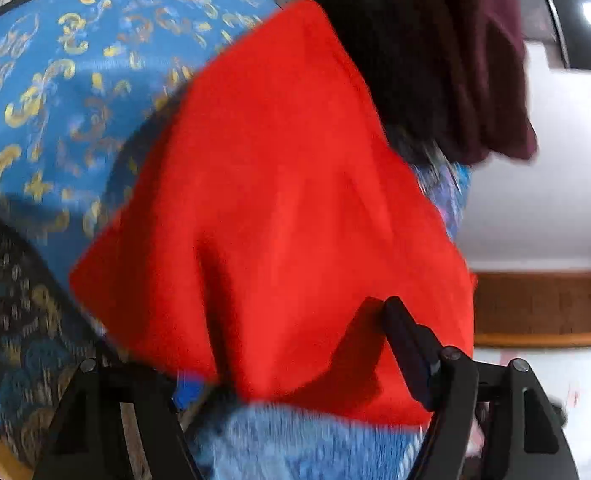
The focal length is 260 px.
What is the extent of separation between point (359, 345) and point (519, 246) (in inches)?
92.01

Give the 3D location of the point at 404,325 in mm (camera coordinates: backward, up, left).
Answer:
(-94, -35, -44)

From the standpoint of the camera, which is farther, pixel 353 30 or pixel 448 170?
pixel 448 170

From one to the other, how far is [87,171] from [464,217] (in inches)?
84.50

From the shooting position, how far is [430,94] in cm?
19.5

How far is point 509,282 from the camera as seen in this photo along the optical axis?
162.9 centimetres

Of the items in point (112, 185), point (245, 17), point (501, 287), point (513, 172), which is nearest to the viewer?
point (112, 185)

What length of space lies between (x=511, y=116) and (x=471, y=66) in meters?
0.061

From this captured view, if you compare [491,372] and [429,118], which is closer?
[491,372]

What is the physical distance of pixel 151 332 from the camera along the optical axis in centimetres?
7.1

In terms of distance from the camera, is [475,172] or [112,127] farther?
[475,172]

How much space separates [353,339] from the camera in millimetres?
108

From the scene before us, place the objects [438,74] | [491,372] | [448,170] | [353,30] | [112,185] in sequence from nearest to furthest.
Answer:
[491,372]
[112,185]
[438,74]
[353,30]
[448,170]

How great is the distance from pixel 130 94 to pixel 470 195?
6.480 ft

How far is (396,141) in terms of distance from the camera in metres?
0.268

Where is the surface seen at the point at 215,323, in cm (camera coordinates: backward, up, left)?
(-8.4, -2.9, 2.8)

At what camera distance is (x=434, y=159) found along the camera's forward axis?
310 mm

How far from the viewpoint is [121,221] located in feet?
0.274

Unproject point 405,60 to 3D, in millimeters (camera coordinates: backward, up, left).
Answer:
(-181, 167, -101)

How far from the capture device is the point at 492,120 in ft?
0.561

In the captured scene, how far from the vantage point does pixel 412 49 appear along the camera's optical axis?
163 millimetres

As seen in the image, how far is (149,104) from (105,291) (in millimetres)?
78

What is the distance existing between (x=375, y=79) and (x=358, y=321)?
0.839ft
